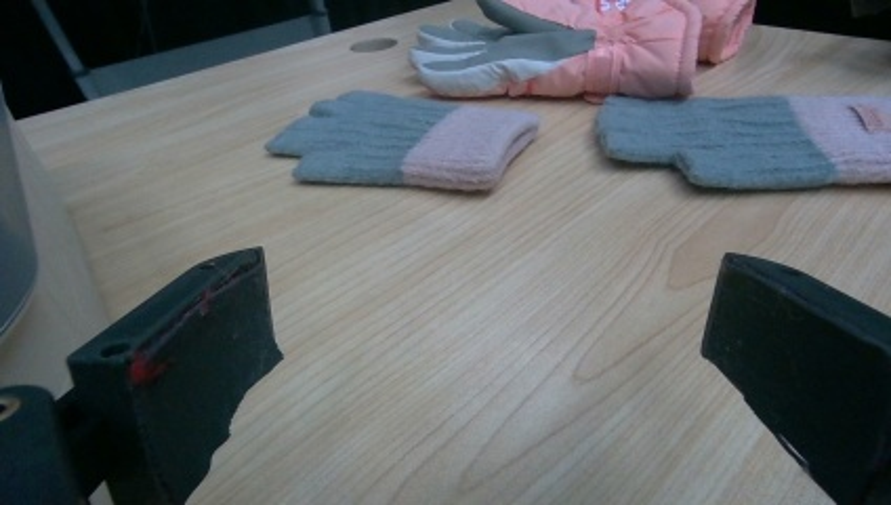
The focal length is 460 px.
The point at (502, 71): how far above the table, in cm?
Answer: approximately 2.3 cm
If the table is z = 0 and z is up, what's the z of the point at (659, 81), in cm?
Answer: approximately 2.0 cm
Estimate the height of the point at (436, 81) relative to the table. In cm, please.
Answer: approximately 1.6 cm
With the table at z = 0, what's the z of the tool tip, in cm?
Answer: approximately 5.0 cm
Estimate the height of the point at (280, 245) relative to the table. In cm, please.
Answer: approximately 0.0 cm
